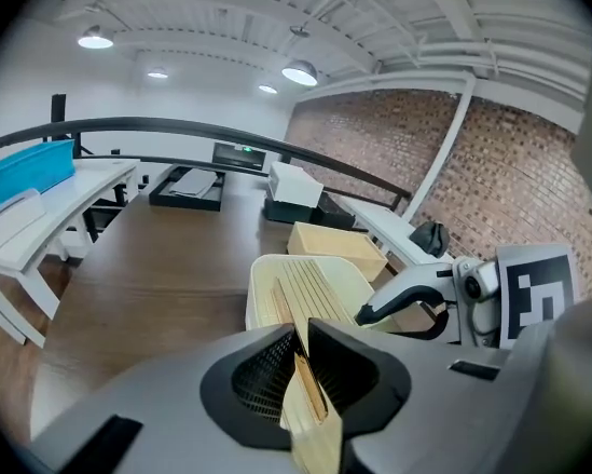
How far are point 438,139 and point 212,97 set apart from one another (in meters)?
5.746

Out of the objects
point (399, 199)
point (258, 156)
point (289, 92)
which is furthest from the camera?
point (258, 156)

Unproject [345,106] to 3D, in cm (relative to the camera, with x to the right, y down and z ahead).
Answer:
(101.2, -276.3, 279.0)

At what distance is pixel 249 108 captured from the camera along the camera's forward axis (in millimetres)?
4392

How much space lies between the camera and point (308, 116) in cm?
420.1

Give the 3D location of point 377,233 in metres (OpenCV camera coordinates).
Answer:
(0.469, -0.018, 0.869)

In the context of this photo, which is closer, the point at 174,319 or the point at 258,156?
the point at 174,319

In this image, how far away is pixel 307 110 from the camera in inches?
169.04

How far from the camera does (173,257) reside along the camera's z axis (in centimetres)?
29.7

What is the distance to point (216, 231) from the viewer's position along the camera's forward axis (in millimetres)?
410

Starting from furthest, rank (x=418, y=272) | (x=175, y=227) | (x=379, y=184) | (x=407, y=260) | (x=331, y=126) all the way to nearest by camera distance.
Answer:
1. (x=331, y=126)
2. (x=379, y=184)
3. (x=407, y=260)
4. (x=175, y=227)
5. (x=418, y=272)

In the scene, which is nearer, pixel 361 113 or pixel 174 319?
pixel 174 319

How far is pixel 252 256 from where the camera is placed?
0.378 meters

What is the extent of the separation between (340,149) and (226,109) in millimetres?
3991

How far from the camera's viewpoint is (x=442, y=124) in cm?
125.3

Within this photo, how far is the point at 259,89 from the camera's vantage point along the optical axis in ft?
13.356

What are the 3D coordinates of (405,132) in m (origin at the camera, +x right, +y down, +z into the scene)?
(1.483, -1.436, 1.714)

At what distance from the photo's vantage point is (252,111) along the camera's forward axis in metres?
4.503

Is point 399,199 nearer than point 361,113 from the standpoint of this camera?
Yes

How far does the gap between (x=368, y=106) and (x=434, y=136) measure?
1.493 meters

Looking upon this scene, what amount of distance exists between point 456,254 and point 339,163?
1.488 m

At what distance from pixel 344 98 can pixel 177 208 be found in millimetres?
4028

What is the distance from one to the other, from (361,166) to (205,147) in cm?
487.2
